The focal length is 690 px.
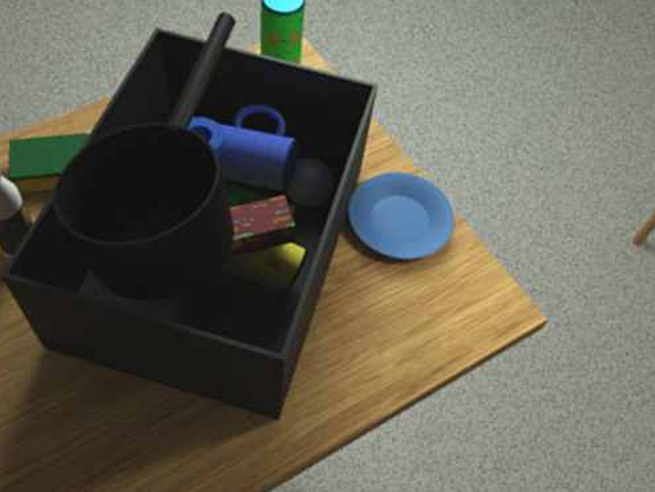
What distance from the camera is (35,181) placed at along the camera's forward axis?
939mm

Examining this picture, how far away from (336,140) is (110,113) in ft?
1.02

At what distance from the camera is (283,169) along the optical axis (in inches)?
34.37

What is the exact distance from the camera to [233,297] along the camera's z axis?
2.915 ft

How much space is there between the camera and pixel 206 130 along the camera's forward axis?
2.862 feet

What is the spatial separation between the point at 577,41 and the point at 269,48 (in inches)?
73.34

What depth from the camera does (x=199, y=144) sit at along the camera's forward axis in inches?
29.15

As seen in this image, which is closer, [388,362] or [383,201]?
[388,362]

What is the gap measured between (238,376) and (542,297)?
1413 millimetres

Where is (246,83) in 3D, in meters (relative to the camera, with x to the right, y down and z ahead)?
(-0.110, -0.219, 0.941)

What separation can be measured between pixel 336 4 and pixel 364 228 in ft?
6.06

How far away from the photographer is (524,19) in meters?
2.64

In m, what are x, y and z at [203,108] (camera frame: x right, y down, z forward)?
(-0.179, -0.198, 1.003)

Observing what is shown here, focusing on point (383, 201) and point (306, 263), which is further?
point (383, 201)

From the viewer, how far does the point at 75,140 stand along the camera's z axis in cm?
97.0

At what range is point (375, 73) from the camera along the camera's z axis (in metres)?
2.40
